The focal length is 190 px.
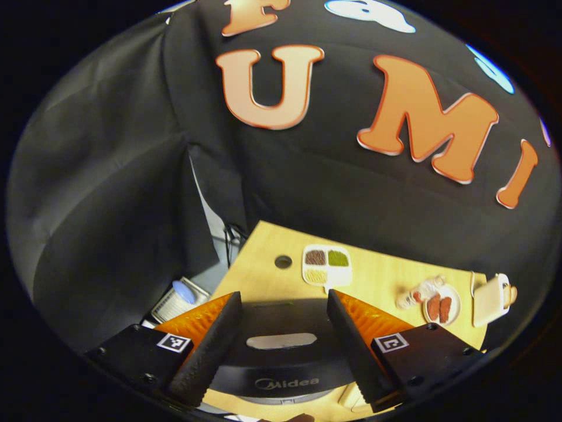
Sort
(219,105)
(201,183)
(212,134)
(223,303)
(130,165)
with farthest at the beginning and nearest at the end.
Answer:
(201,183) > (212,134) > (219,105) > (130,165) > (223,303)

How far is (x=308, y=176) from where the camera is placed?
0.57 m

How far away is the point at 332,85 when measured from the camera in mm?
345

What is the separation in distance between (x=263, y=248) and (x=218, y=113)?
580mm

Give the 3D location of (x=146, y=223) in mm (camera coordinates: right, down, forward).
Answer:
(-565, 58, 634)

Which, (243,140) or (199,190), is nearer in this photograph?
(243,140)

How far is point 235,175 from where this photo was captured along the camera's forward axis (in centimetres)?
81.5

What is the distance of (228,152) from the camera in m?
0.72

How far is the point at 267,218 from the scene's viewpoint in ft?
2.67

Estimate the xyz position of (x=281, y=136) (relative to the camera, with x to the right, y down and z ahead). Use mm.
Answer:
(2, -254, 521)

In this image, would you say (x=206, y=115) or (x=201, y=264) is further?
(x=201, y=264)

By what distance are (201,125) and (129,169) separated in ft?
1.14

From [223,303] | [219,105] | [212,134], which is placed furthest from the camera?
[212,134]

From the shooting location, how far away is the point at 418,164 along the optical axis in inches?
14.49

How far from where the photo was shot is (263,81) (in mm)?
412

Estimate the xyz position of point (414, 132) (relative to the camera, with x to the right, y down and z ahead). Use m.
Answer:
(0.311, -0.210, 0.320)

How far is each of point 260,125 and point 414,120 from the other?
43.8 cm

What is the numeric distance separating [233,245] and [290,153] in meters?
0.94

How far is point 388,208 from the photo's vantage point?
1.634ft

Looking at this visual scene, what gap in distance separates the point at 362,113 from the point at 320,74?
155 mm

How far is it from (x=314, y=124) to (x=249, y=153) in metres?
0.27

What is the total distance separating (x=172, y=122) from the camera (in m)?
0.58

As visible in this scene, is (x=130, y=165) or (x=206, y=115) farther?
(x=206, y=115)
